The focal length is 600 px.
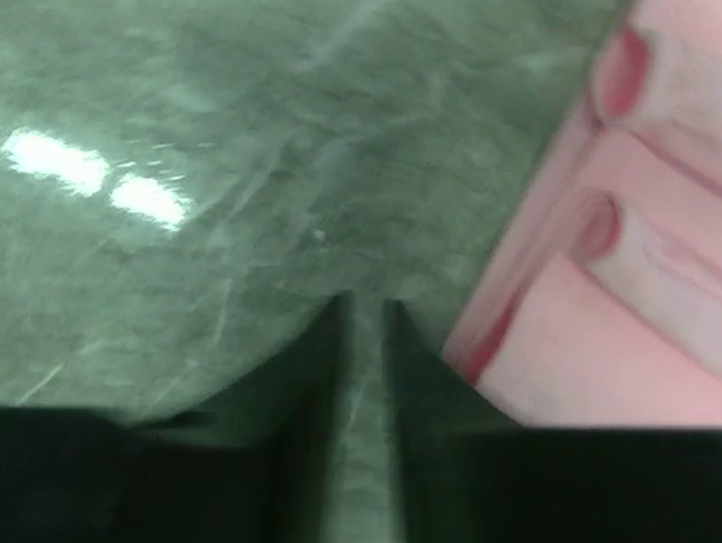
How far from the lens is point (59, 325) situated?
6.56 inches

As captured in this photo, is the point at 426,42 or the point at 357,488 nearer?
the point at 426,42

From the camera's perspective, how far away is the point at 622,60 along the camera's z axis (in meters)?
0.16

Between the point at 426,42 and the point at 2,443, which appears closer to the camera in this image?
the point at 2,443

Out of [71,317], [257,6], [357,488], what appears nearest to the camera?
[257,6]

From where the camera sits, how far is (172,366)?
176mm

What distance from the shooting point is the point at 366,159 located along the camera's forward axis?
16.2 centimetres

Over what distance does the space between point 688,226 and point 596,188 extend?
31 millimetres

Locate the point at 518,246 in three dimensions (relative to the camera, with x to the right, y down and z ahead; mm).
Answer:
(47, -7, 177)

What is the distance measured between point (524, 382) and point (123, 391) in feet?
0.39

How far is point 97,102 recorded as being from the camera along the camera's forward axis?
147mm

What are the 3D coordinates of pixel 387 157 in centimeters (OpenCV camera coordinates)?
(0.7, -3.1, 16.2)

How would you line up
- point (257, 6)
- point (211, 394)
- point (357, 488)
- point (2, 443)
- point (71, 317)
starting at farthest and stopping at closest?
point (357, 488)
point (71, 317)
point (257, 6)
point (211, 394)
point (2, 443)

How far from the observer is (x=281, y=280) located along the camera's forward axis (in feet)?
0.56

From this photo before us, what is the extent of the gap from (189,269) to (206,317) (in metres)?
0.01

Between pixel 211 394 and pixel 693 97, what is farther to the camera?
pixel 693 97

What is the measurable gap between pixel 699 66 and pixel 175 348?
16.5cm

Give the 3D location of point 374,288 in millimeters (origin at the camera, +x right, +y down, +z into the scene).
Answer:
(4, 5, 176)

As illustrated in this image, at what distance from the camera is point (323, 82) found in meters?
0.15

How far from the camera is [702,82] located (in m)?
0.16

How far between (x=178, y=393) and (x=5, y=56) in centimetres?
10.3

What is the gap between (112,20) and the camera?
0.463 feet

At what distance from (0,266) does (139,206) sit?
0.04m
